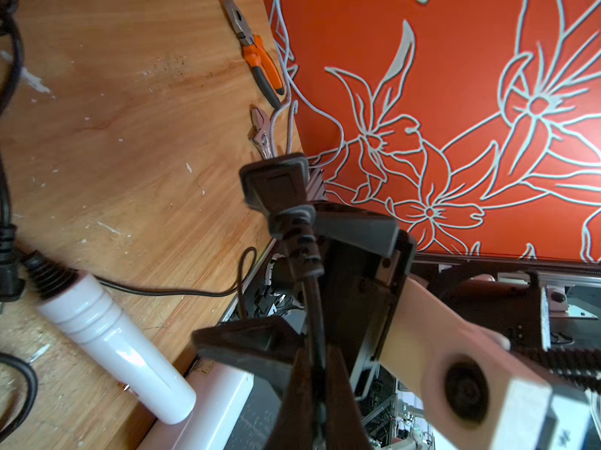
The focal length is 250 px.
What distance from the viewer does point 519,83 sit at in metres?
0.410

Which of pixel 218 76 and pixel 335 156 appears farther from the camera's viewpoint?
pixel 335 156

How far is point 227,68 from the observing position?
358 millimetres

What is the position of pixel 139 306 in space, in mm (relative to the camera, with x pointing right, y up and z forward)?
(-159, -75, 265)

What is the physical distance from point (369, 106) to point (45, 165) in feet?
1.699

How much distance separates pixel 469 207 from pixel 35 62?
0.716 m

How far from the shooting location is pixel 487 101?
44.3cm

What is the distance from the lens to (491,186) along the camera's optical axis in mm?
532

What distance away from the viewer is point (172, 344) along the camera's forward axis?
30.0cm

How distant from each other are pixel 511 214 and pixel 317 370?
676mm

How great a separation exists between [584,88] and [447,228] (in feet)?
1.156

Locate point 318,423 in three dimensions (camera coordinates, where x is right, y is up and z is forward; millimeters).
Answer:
(6, -56, 77)

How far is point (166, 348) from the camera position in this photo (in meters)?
0.293

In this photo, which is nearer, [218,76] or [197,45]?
[197,45]

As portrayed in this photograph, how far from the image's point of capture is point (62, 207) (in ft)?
0.689

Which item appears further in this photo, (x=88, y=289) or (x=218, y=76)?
(x=218, y=76)

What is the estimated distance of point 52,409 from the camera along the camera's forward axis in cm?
21.1

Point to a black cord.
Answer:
(314, 303)
